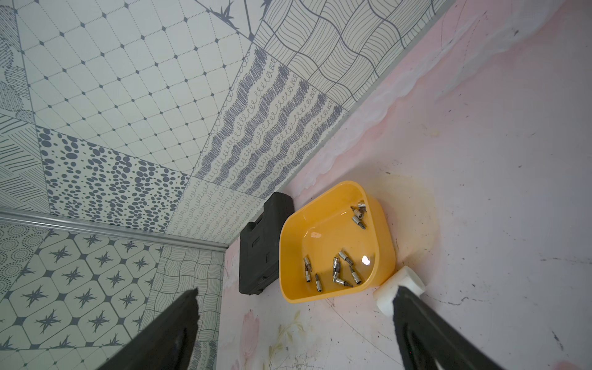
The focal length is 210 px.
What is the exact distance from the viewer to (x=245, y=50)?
1.341ft

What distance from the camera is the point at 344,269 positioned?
0.38 m

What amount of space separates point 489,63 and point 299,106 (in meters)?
0.34

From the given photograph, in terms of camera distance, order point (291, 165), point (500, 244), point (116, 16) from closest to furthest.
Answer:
point (500, 244) → point (116, 16) → point (291, 165)

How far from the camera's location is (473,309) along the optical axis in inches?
9.14

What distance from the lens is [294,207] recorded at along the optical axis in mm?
591

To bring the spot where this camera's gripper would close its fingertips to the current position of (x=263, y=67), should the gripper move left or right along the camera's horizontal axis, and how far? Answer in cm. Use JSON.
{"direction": "left", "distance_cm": 6.4}

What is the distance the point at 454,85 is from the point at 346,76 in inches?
8.49

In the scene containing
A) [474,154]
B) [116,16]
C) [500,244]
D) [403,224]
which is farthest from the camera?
[116,16]

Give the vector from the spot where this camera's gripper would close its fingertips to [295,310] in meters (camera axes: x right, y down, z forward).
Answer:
(0.004, 0.221, 0.372)

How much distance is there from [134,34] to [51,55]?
0.538 ft

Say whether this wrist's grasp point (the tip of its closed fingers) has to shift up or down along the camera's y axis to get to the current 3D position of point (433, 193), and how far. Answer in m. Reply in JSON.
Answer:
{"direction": "up", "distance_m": 0.034}

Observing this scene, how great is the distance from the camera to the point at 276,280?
55.7cm

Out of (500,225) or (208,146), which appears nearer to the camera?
(500,225)

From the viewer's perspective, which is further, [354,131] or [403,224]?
[354,131]

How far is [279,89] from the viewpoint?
47.4 centimetres

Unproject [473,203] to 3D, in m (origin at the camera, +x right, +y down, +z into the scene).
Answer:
(0.226, 0.026, 0.259)

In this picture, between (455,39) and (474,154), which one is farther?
(455,39)

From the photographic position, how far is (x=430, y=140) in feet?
1.07

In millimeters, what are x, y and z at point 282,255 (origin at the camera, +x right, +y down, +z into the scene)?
(-23, 155, 461)

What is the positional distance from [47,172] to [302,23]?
74.9 cm

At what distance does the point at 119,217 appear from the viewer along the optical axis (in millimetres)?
739

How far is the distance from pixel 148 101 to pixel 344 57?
0.44 meters

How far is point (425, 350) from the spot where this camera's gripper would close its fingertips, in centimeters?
5.1

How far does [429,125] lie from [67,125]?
75.3 centimetres

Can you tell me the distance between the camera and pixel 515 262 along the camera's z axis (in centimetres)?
21.7

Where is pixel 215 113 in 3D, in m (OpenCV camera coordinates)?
(-0.188, -0.150, 0.498)
